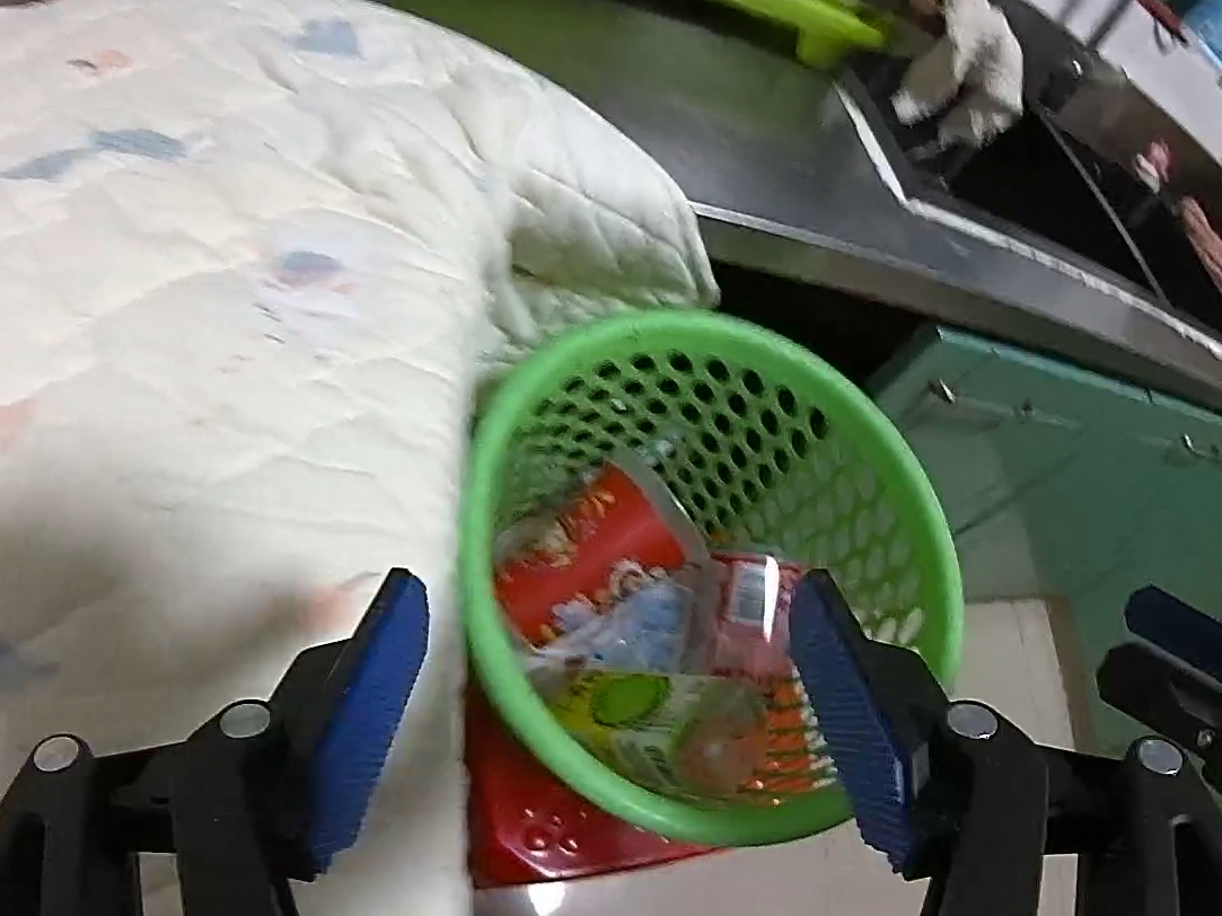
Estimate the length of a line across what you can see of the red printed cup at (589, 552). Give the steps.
Real size: about 6.2 cm
Edges: (565, 507), (616, 601)
Size in the image = sqrt((616 - 565)^2 + (601 - 507)^2) = 107 px
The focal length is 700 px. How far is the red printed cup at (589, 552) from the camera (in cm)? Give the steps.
Distance from the camera = focal length * real size / size in the image = 700 * 6.2 / 107 = 40.6 cm
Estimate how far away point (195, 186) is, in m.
0.23
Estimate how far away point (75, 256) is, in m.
0.20
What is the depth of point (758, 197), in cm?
36.5
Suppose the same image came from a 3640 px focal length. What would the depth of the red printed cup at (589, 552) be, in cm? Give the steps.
Distance from the camera = focal length * real size / size in the image = 3640 * 6.2 / 107 = 210.9 cm
